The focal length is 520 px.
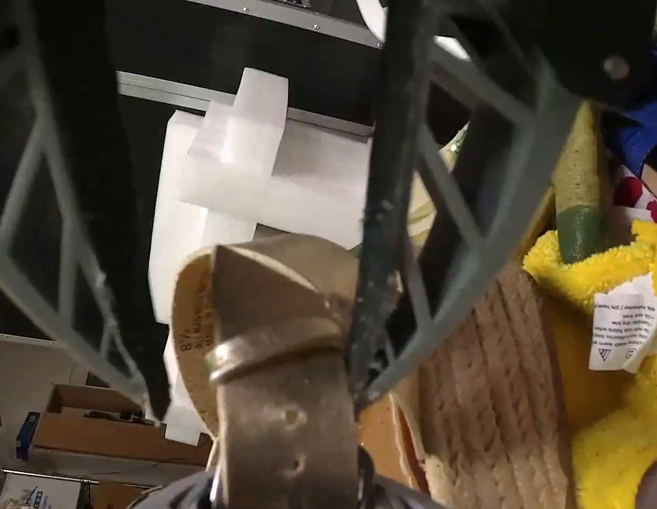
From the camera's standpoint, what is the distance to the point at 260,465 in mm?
85

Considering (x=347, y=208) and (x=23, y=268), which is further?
(x=347, y=208)

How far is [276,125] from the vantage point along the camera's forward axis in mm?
851

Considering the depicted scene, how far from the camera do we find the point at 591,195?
195 millimetres

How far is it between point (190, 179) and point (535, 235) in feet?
2.28

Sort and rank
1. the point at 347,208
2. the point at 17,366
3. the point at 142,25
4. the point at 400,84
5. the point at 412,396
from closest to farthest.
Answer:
the point at 400,84, the point at 412,396, the point at 347,208, the point at 142,25, the point at 17,366

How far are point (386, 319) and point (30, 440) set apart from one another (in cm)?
309.6

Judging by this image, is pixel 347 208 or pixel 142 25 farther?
pixel 142 25

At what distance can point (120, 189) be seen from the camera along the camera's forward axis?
0.279ft

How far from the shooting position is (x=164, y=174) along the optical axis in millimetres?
1087

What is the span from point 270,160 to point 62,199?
2.572ft

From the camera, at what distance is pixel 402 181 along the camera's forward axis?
0.247 ft

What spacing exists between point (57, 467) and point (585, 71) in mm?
2975

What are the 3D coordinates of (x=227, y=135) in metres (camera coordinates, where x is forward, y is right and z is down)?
(0.846, -0.159, -0.194)

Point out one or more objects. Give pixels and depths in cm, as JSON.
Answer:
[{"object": "yellow towel", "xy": [618, 394], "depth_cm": 16.0}]

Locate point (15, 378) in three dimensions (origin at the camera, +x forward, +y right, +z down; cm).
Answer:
(287.6, -188.5, 71.4)

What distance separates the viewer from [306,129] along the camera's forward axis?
3.056ft

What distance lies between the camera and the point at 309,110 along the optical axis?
112.7 cm
